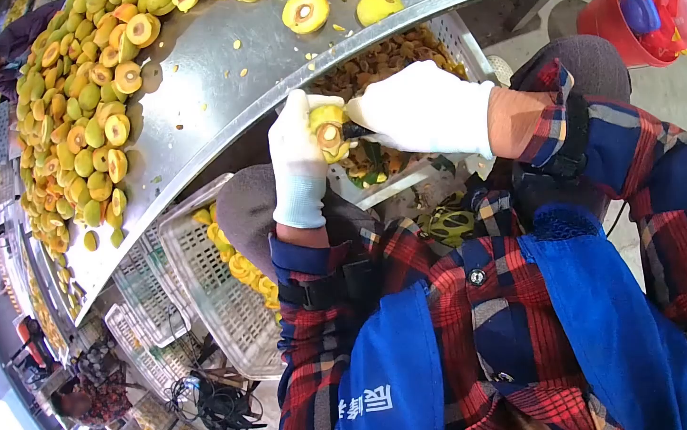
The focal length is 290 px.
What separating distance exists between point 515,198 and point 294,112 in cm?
27.0

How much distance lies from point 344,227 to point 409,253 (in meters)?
0.117

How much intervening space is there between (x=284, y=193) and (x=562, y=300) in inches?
10.03

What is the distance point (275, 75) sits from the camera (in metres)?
0.367

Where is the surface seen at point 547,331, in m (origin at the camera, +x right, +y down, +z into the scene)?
(0.127, 0.075, 0.141)

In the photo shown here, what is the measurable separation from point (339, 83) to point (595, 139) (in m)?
0.571

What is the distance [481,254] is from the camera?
22.6 cm

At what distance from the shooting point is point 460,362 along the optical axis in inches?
6.78

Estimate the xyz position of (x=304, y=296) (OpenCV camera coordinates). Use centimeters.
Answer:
(-4.4, 8.9, 31.2)

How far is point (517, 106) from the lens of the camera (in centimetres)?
18.9

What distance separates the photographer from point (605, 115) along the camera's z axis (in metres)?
0.145

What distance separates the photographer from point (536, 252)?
0.579 ft

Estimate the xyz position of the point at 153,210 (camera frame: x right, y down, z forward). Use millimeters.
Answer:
(-353, -11, 450)

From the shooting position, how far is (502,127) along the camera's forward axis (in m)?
0.196

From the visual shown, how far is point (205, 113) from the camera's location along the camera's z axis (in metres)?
0.418

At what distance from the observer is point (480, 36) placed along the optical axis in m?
0.584
